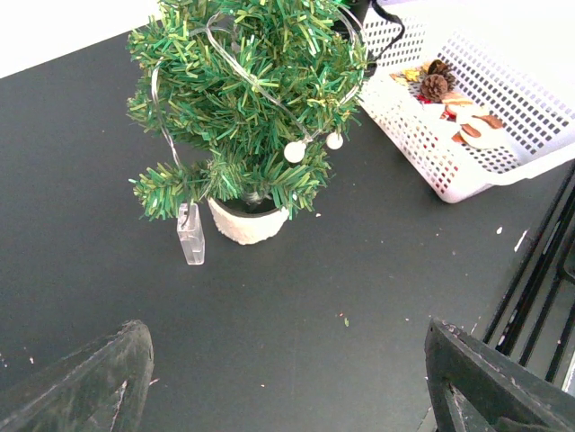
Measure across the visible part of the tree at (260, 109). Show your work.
Physical size ~ 17.1 cm
Edges: (128, 109), (355, 109)
Size in the image = 355 - 128 = 227 px
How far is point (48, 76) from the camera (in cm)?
52.3
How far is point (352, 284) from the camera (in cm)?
41.0
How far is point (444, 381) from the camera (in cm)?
8.4
